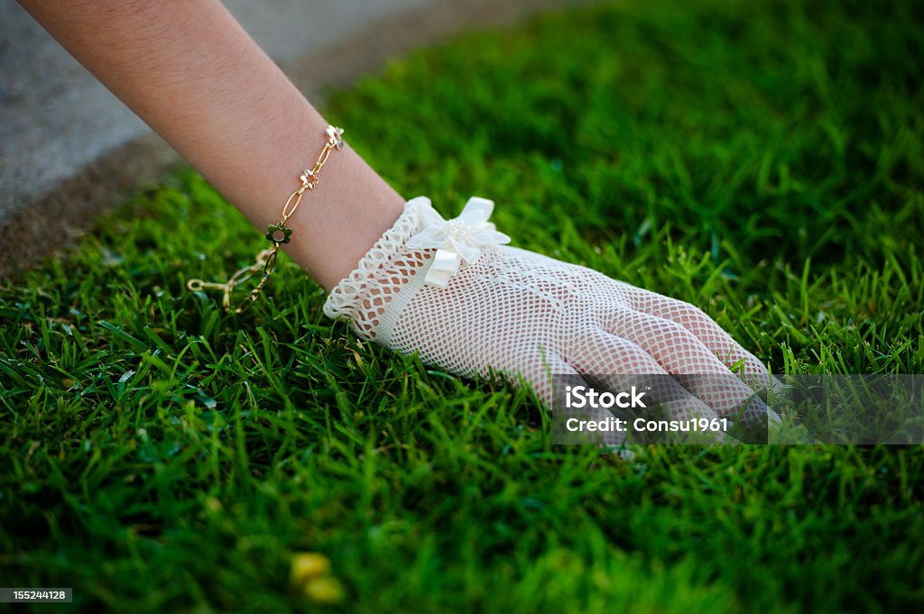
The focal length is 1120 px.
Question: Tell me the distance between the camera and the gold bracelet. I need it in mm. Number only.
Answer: 388

